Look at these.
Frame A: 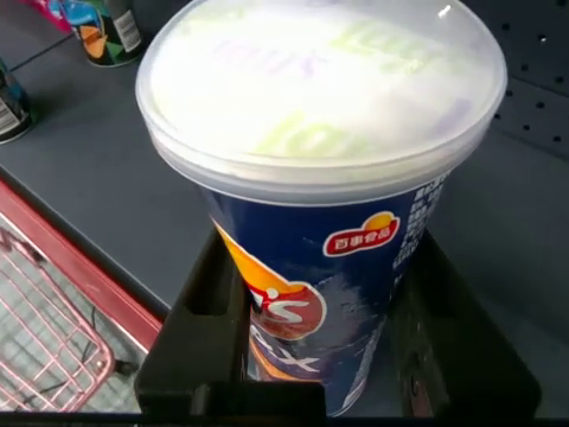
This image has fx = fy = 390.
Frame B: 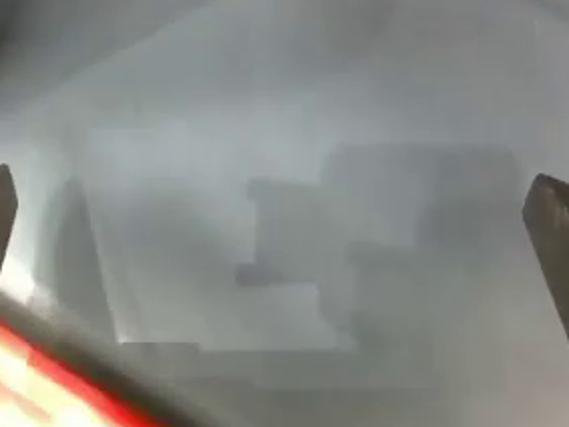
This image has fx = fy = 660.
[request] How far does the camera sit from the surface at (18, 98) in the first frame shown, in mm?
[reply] 356
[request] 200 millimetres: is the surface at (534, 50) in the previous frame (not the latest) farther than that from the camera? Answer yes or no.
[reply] yes
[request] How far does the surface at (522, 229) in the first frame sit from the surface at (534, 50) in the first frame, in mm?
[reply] 132
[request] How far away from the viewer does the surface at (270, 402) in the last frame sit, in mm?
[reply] 152
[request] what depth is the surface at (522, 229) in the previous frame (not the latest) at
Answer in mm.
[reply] 295
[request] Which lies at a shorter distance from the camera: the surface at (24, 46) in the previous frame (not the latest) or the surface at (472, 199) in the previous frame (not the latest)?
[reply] surface at (472, 199) in the previous frame (not the latest)
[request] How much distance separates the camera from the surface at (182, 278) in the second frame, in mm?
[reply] 156
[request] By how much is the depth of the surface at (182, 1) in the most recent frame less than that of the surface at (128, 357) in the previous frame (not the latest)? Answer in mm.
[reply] 959
